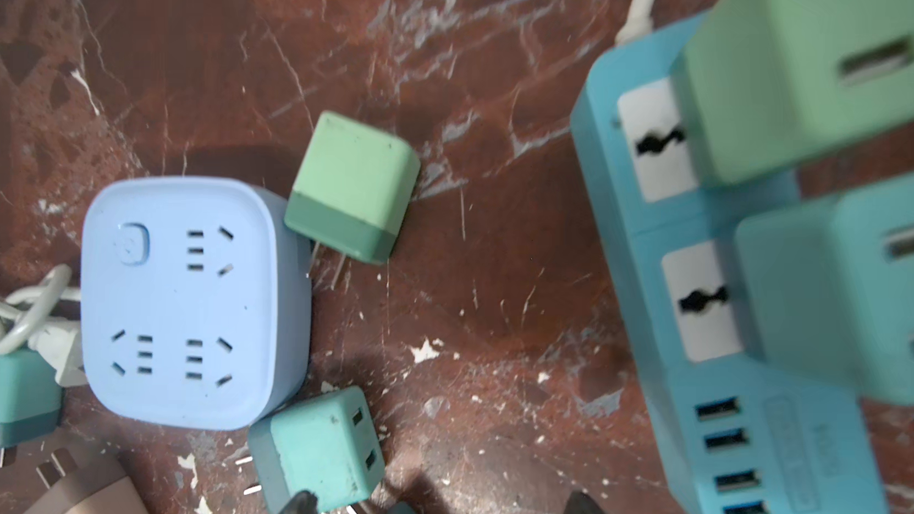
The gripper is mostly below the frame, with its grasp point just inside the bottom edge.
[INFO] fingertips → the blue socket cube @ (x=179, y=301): 0.131 m.
